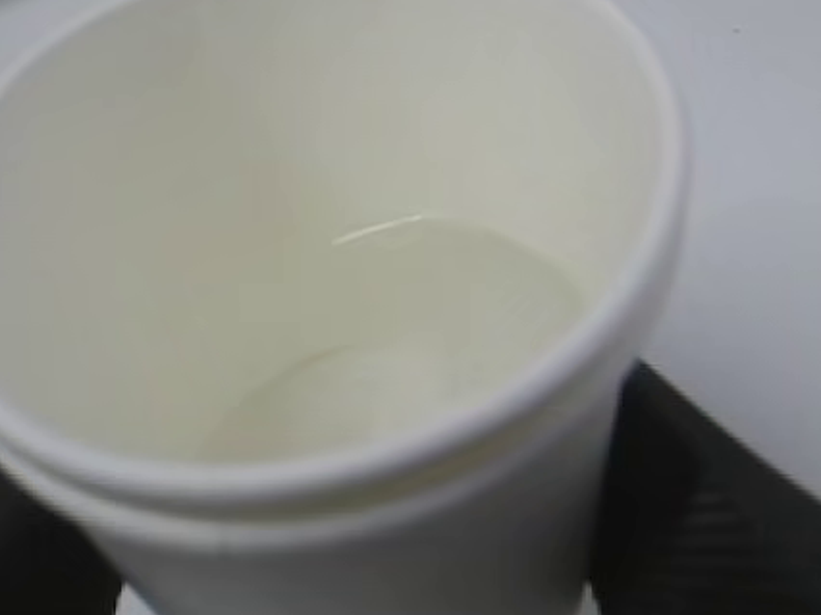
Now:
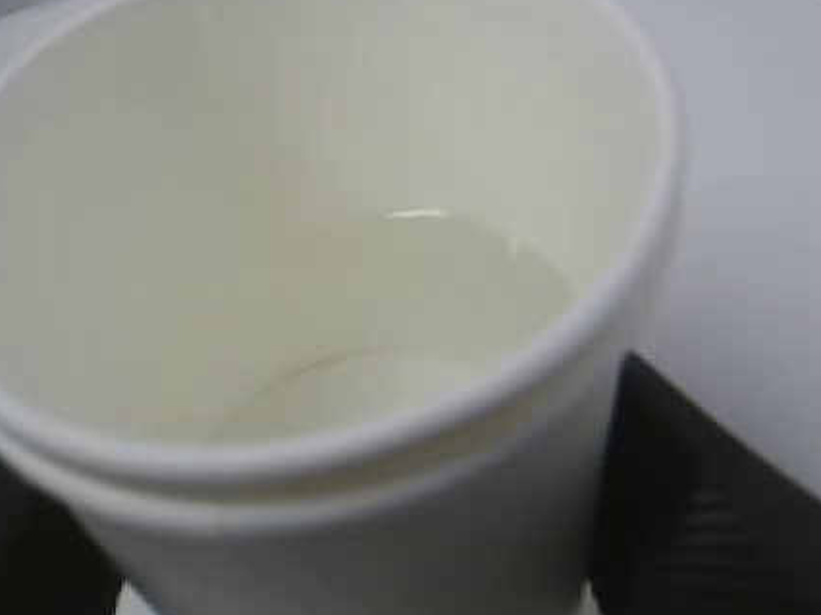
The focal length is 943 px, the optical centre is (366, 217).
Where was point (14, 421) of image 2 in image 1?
moved
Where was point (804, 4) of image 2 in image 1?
[714, 54]
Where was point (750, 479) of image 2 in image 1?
on the gripper
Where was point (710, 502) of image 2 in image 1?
on the gripper
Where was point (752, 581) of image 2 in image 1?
on the gripper
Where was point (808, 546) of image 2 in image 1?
on the gripper
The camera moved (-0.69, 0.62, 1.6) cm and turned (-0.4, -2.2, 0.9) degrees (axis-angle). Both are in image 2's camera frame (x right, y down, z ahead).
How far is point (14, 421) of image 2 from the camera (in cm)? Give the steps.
Match in image 1: it moved, so can't triangulate
Estimated depth ≈ 6.7 cm
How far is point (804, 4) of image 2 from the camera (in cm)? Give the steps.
Match in image 1: (714, 54)
Lens distortion: small
Without the rotation = (714, 54) rotated by (0.4, 2.2, -0.9) degrees = (754, 39)
Disparity in x = 754 − 804 = -50 px
Pixels from centre = 754 − 366 = 388 px
Depth = (focal length × move right − pixels from centre × move ahead) ÷ disparity = (943 × (-0.69) − 388 × 1.6) ÷ (-50) = (-650.67 − 620.8) ÷ (-50) = -1271.47 ÷ (-50) = 25.4 cm
